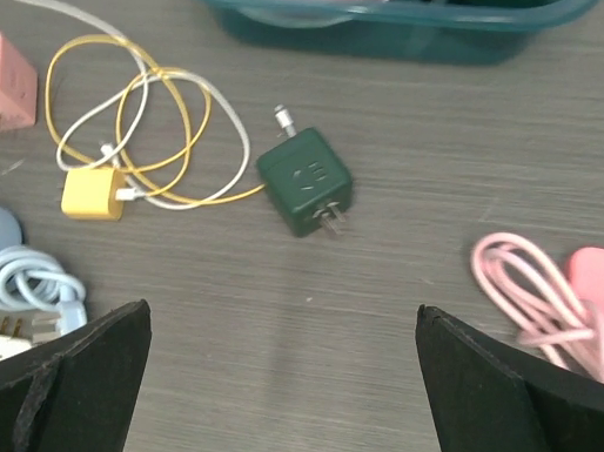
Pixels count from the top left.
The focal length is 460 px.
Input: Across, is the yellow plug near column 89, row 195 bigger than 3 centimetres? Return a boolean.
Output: True
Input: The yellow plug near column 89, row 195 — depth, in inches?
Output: 15 inches
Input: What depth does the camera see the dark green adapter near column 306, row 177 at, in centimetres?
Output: 34 centimetres
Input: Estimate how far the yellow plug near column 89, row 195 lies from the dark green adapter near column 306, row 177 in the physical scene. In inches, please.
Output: 7 inches
